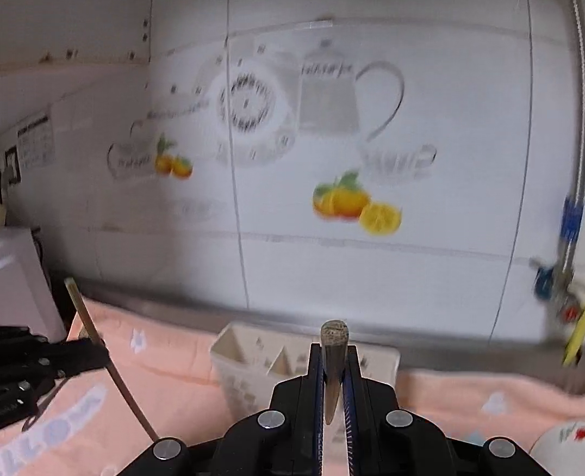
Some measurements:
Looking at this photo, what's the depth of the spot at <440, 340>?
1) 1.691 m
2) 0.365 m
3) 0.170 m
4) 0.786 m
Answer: 2) 0.365 m
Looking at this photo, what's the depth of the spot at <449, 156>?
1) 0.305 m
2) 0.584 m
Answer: 1) 0.305 m
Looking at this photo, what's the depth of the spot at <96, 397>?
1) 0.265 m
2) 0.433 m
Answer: 2) 0.433 m
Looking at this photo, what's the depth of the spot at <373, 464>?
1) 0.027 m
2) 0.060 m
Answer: 2) 0.060 m
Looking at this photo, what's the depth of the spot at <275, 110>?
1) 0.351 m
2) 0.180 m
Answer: 1) 0.351 m
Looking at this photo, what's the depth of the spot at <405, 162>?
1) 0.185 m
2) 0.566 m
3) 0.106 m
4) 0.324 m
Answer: 4) 0.324 m
